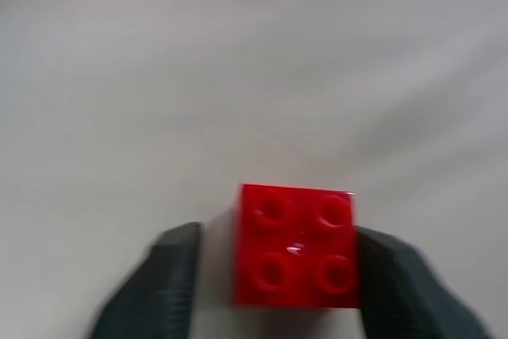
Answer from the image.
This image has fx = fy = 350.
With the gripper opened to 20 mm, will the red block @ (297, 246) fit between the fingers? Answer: No.
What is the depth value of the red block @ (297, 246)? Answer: Maybe 0.091 m.
